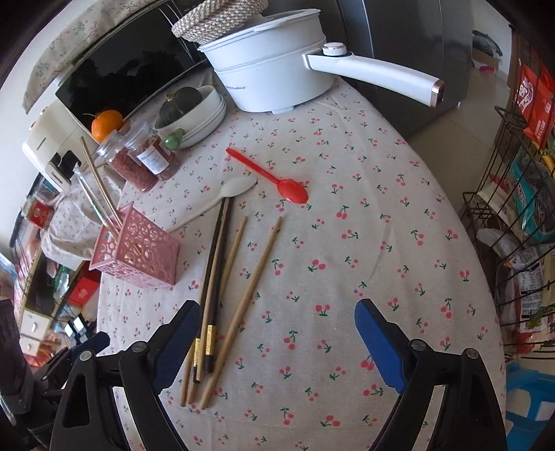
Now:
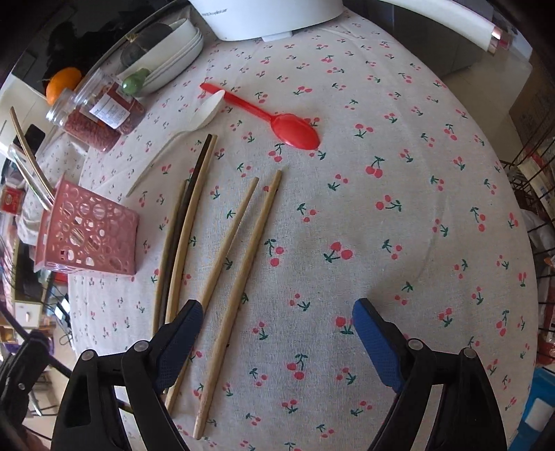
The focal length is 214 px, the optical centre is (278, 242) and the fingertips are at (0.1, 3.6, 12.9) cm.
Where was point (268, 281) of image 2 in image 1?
[273, 284]
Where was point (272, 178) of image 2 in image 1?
[276, 222]
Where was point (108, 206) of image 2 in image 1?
[159, 233]
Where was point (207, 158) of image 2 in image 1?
[234, 207]
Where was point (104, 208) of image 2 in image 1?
[157, 233]
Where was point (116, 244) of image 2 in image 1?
[163, 260]
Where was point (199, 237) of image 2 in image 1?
[227, 258]
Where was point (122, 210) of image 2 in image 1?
[169, 238]
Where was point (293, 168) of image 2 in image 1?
[290, 216]
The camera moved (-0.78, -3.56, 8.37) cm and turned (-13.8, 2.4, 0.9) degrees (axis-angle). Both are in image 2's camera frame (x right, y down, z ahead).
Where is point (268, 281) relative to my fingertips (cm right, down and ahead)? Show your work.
In image 1: (273, 284)
Lens distortion: small
Without the rotation = (273, 284) rotated by (13.8, -2.4, -0.9) degrees = (264, 232)
Disparity in y = 232 - 281 = -49 px
Pixels from centre = 232 - 242 = -10 px
Depth = (focal length * move down - pixels from centre * move ahead) / disparity = (214 * (-3.56) - (-10) * 8.37) / (-49) = (-761.84 - (-83.7)) / (-49) = -678.14 / (-49) = 13.8 cm
Right of the camera = (x - centre x) * depth / focal length = (268 - 278) * 13.8 / 214 = -0.6 cm
Down from the camera = (y - centre y) * depth / focal length = (281 - 242) * 13.8 / 214 = 2.5 cm
From the fingertips = (right, down, depth) - fingertips = (-0.6, 2.5, 13.8) - (0.1, 3.6, 12.9) = (-0.7, -1.1, 0.9) cm
Would the fingertips close on that exact spot? maybe
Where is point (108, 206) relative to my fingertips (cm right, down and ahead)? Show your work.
In image 1: (159, 233)
Lens distortion: too large to triangulate
Depth: about 15.2 cm
Right of the camera: about -16.2 cm
Down from the camera: about -3.4 cm
From the fingertips = (right, down, depth) - fingertips = (-16.2, -3.4, 15.2) - (0.1, 3.6, 12.9) = (-16.3, -7.0, 2.3) cm
Would the fingertips close on that exact spot? no
